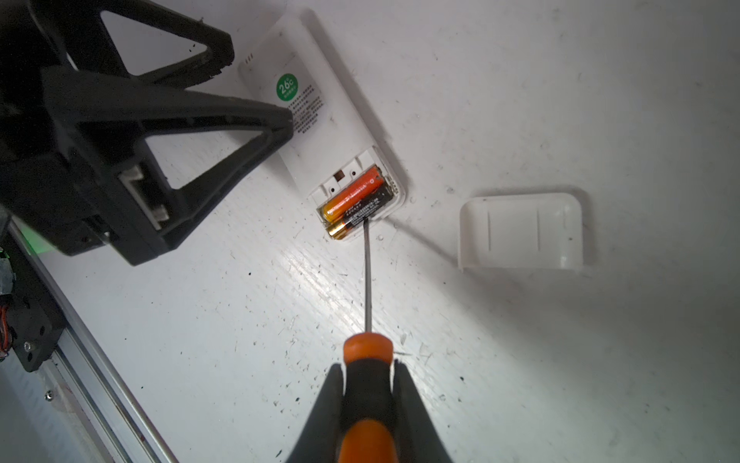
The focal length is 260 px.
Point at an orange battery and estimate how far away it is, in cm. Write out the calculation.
Pixel: (368, 182)
Edges: (324, 217), (380, 173)
Size in pixels = √((380 - 324)² + (217 - 173)²) = 71 px
Real size ≈ 4.1 cm
Distance from the camera = focal length × real size / size in pixels = 260 × 4.1 / 71 = 15.0 cm
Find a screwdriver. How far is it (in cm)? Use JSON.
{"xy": [368, 409], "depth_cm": 7.1}
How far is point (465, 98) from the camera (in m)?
0.143
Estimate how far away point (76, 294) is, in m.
0.255
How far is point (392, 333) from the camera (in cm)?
15.9
